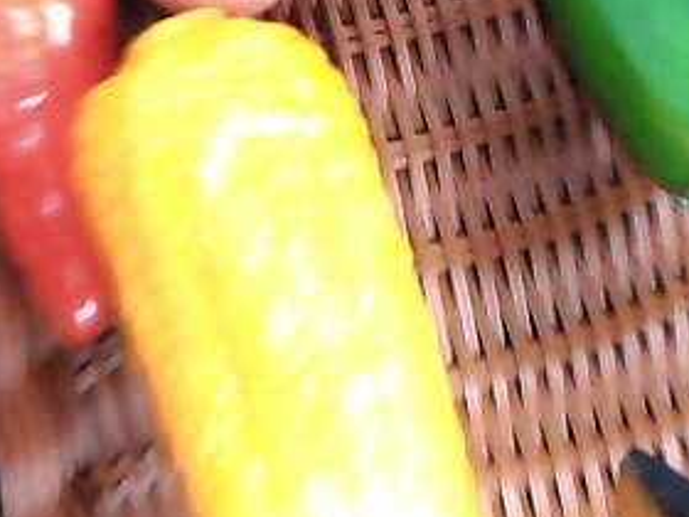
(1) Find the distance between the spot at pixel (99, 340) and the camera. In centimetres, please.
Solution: Its depth is about 20.9 centimetres.
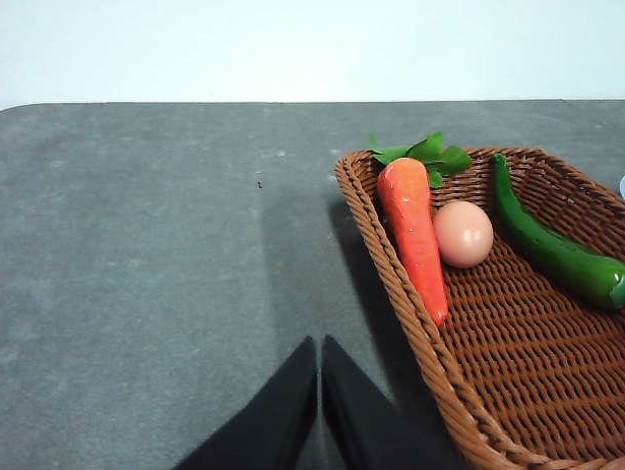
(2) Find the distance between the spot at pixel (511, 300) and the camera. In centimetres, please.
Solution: Its depth is about 31.1 centimetres.
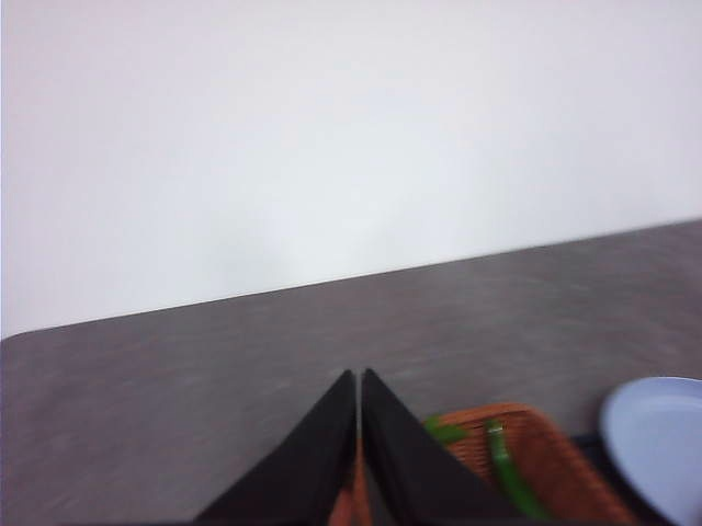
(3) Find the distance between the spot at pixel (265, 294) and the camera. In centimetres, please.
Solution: Its depth is about 77.2 centimetres.
